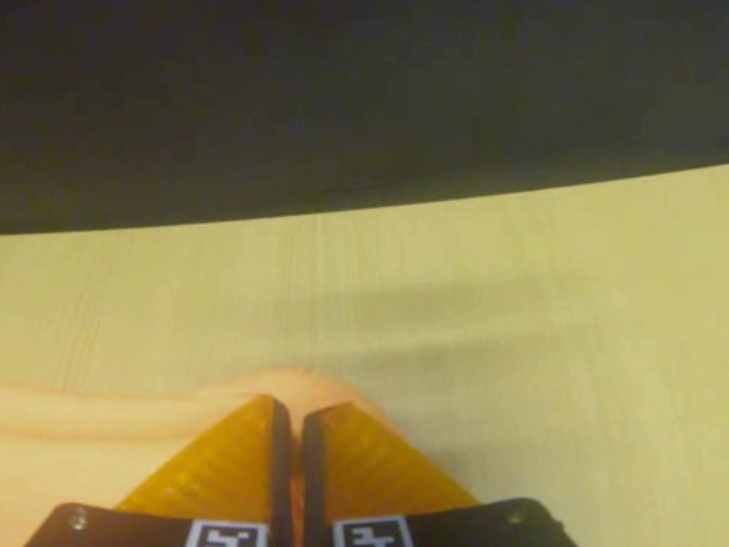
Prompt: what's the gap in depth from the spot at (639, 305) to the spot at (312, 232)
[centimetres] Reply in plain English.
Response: About 5.2 cm further away.

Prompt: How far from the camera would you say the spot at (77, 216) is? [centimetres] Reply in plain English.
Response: About 28.5 cm from the camera.

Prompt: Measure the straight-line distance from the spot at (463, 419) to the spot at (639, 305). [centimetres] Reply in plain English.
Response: Around 12.3 cm, point to point.

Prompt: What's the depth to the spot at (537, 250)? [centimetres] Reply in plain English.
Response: Looks like 26.9 cm.

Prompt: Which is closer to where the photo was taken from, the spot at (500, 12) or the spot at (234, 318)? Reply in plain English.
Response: That would be the spot at (500, 12).

